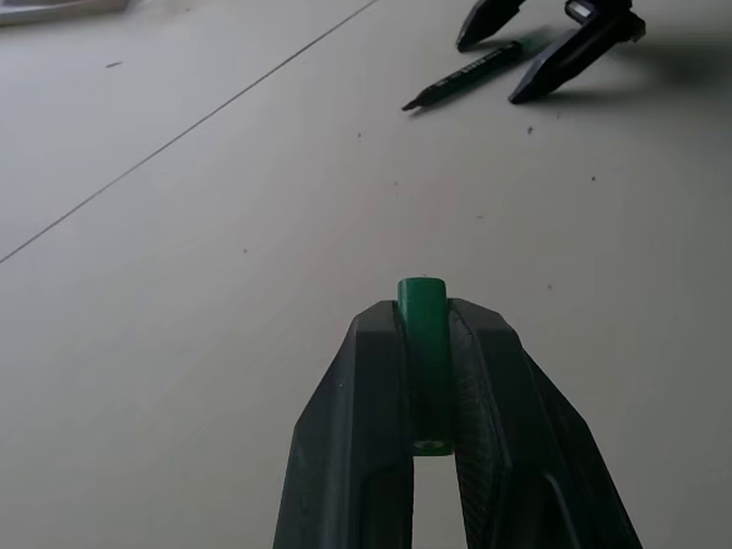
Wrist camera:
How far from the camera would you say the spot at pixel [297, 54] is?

35.1 centimetres.

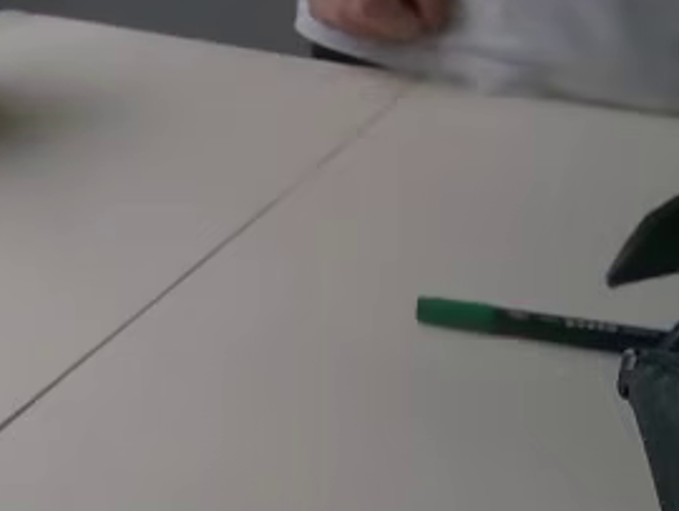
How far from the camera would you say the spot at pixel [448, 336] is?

39.7 centimetres.

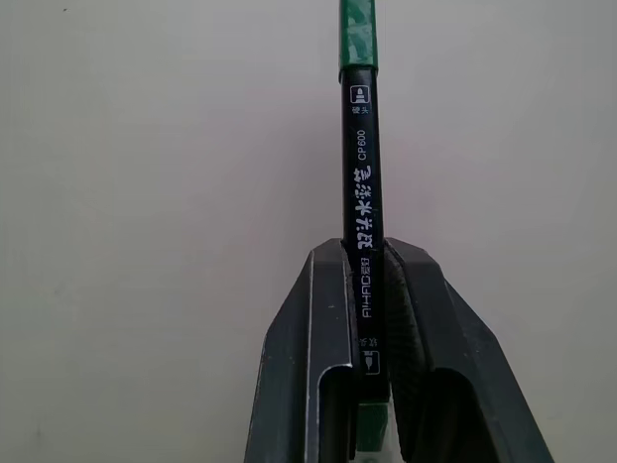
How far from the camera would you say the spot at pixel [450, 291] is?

7.1 centimetres.

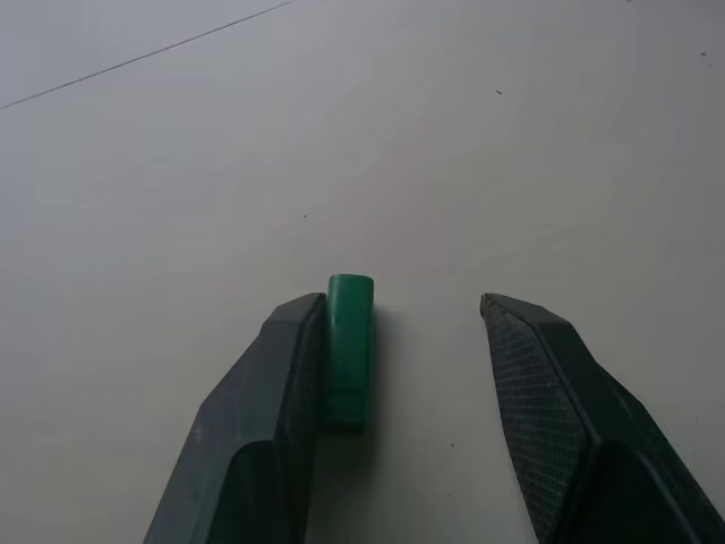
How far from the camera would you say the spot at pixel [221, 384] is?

6.7 centimetres.

